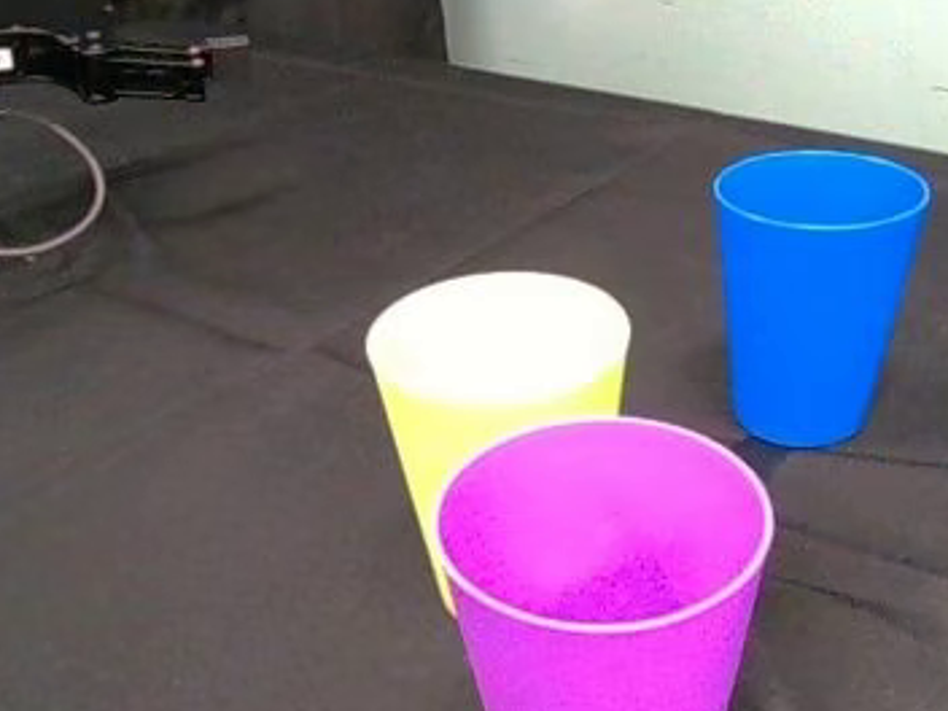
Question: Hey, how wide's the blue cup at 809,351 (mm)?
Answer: About 51 mm across.

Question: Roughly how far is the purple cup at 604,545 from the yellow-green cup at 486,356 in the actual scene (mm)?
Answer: Just about 72 mm.

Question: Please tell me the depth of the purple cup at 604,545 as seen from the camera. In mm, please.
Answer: 238 mm from the camera.

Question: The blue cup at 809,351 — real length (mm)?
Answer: I'd say 97 mm.

